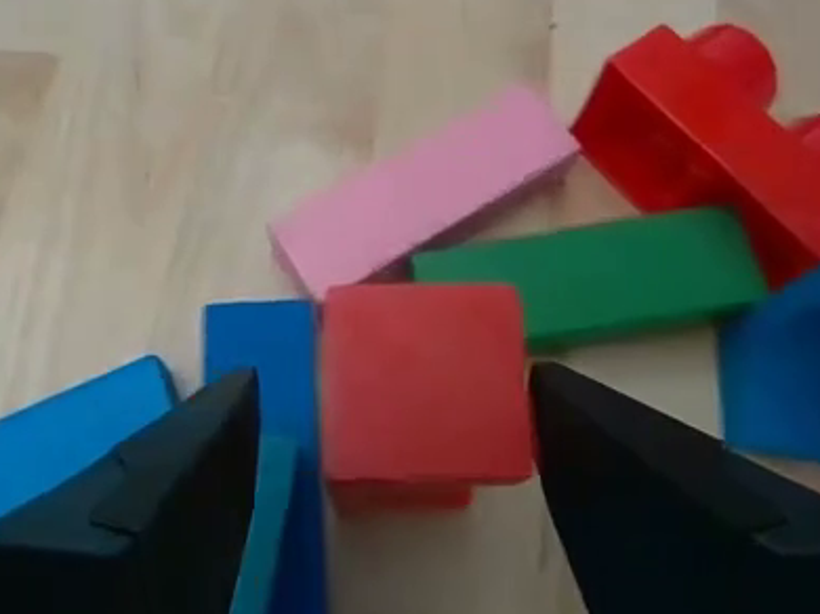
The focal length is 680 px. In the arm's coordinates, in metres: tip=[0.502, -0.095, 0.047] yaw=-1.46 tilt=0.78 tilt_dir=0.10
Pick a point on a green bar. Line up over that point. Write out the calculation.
Green bar: pixel (596, 278)
Where the gripper would land: (389, 408)
Error right in the picture ≈ 0.049 m
Error up in the picture ≈ 0.036 m
Picture right, in the arm's axes = (cos(yaw), sin(yaw)) = (cos(-1.46), sin(-1.46)) = (0.111, -0.994)
Picture up, in the arm's axes = (-sin(yaw), cos(yaw)) = (0.994, 0.111)
Move = error right × picture right + error up × picture up = 0.049 × (0.111, -0.994) + 0.036 × (0.994, 0.111) = (0.041, -0.045) m
Target = tip + move = (0.502, -0.095) + (0.041, -0.045) = (0.543, -0.140) m
Distance to move = √(0.041² + (-0.045)²) = 0.061 m
Lined up to begin with (within 0.02 m)? 0.061 ≥ 0.02, so no
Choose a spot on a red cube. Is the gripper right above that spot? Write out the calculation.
Red cube: pixel (425, 383)
Where the gripper would land: (389, 408)
Error right in the picture ≈ 0.004 m
Error up in the picture ≈ 0.000 m
Picture right, in the arm's axes = (cos(yaw), sin(yaw)) = (cos(-1.46), sin(-1.46)) = (0.111, -0.994)
Picture up, in the arm's axes = (-sin(yaw), cos(yaw)) = (0.994, 0.111)
Move = error right × picture right + error up × picture up = 0.004 × (0.111, -0.994) + 0.000 × (0.994, 0.111) = (0.000, -0.004) m
Target = tip + move = (0.502, -0.095) + (0.000, -0.004) = (0.502, -0.099) m
Distance to move = √(0.000² + (-0.004)²) = 0.004 m
Lined up (within 0.02 m)? 0.004 < 0.02, so yes
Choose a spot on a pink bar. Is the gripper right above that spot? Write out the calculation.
Pink bar: pixel (425, 188)
Where the gripper would land: (389, 408)
Error right in the picture ≈ 0.014 m
Error up in the picture ≈ 0.061 m
Picture right, in the arm's axes = (cos(yaw), sin(yaw)) = (cos(-1.46), sin(-1.46)) = (0.111, -0.994)
Picture up, in the arm's axes = (-sin(yaw), cos(yaw)) = (0.994, 0.111)
Move = error right × picture right + error up × picture up = 0.014 × (0.111, -0.994) + 0.061 × (0.994, 0.111) = (0.062, -0.007) m
Target = tip + move = (0.502, -0.095) + (0.062, -0.007) = (0.564, -0.102) m
Distance to move = √(0.062² + (-0.007)²) = 0.062 m
Lined up (within 0.02 m)? 0.062 ≥ 0.02, so no
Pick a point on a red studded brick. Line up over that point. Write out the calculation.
Red studded brick: pixel (730, 135)
Where the gripper would land: (389, 408)
Error right in the picture ≈ 0.076 m
Error up in the picture ≈ 0.061 m
Picture right, in the arm's axes = (cos(yaw), sin(yaw)) = (cos(-1.46), sin(-1.46)) = (0.111, -0.994)
Picture up, in the arm's axes = (-sin(yaw), cos(yaw)) = (0.994, 0.111)
Move = error right × picture right + error up × picture up = 0.076 × (0.111, -0.994) + 0.061 × (0.994, 0.111) = (0.069, -0.069) m
Target = tip + move = (0.502, -0.095) + (0.069, -0.069) = (0.571, -0.164) m
Distance to move = √(0.069² + (-0.069)²) = 0.098 m
Lined up to begin with (within 0.02 m)? 0.098 ≥ 0.02, so no
